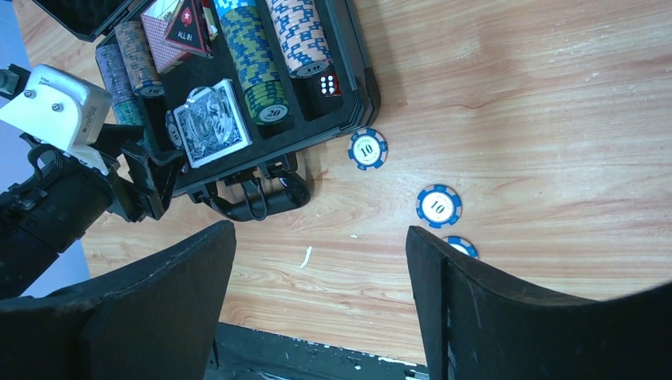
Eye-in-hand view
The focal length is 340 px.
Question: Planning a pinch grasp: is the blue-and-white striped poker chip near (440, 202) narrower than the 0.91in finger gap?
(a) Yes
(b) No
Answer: (b) No

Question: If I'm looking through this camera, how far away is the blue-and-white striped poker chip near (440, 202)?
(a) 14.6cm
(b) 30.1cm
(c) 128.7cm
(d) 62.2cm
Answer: (b) 30.1cm

